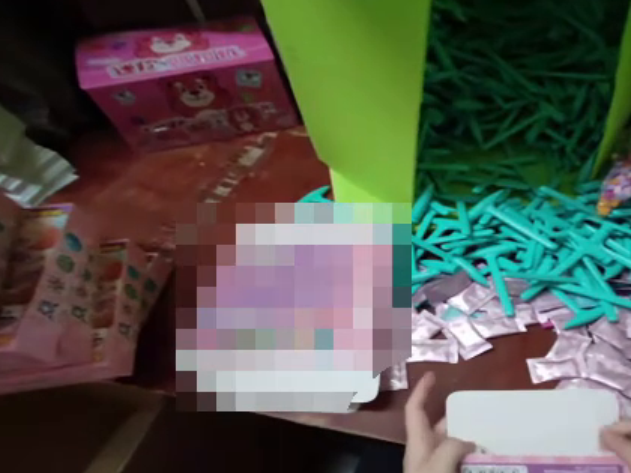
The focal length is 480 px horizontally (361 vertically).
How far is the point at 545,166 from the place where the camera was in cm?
73.4

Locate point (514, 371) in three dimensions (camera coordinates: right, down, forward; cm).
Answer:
(20.4, 18.3, 44.8)

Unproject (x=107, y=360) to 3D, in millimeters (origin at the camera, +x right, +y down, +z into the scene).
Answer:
(-202, 166, 519)

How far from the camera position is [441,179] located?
0.708 metres

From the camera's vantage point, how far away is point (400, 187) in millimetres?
653

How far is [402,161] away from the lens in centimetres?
61.4

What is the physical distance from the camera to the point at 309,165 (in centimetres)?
87.4

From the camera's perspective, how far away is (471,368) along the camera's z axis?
46.4 centimetres

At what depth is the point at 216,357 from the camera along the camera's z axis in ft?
2.142

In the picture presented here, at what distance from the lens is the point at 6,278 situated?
1.629 feet

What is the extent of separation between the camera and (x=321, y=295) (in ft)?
2.290

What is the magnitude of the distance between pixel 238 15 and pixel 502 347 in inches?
36.06

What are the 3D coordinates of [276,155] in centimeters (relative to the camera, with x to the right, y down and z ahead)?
(-5.6, -17.6, 91.5)
